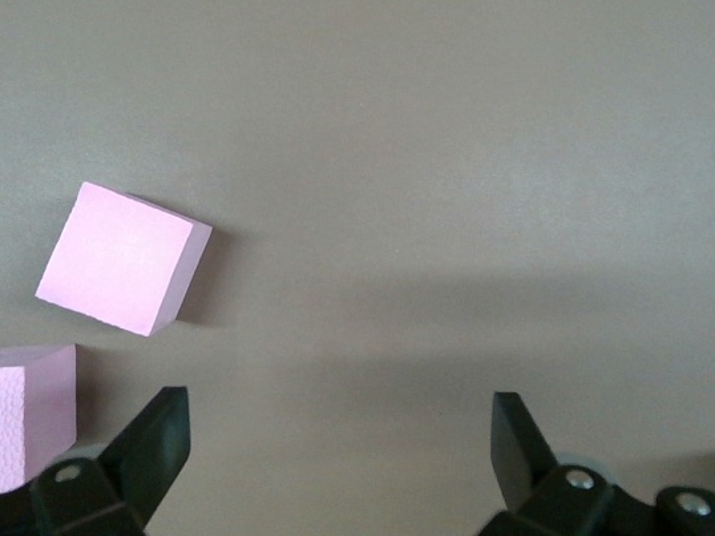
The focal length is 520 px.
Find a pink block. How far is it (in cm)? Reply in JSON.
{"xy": [125, 257], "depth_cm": 25.8}
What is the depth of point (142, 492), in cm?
12.1
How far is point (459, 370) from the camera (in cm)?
34.7
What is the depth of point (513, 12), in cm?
36.7
